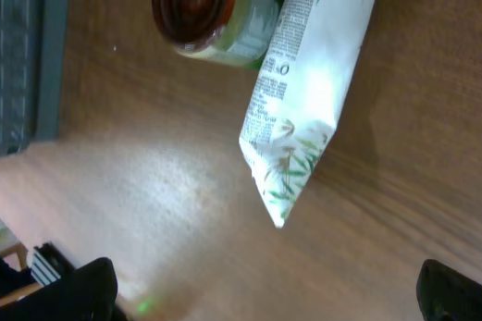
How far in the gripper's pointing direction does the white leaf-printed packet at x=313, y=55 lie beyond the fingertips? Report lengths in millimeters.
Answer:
around 119 mm
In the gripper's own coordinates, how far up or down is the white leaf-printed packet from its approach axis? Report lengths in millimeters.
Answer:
57 mm up
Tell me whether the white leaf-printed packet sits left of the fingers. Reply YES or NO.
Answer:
NO
